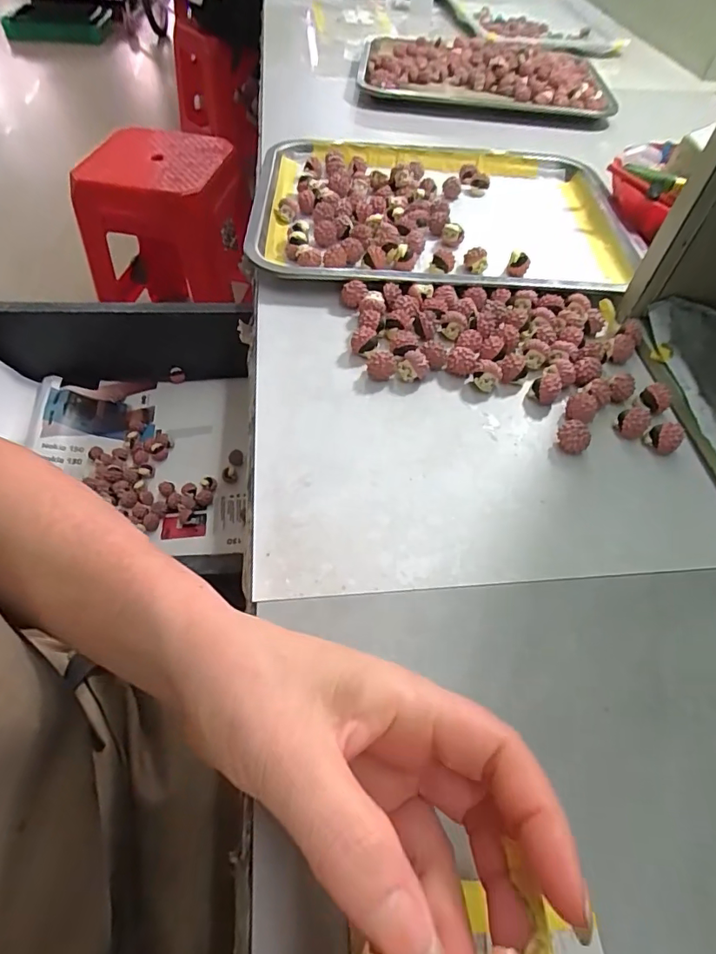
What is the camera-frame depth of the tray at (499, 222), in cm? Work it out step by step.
Edges: (245, 235), (646, 250)
Actual size across the line of sight: about 39.1 cm
Size in the image = sqrt((646 - 245)^2 + (250 - 235)^2) = 401 px
Focal length: about 500 px
Distance from the camera = focal length * actual size / size in the image = 500 * 39.1 / 401 = 48.8 cm
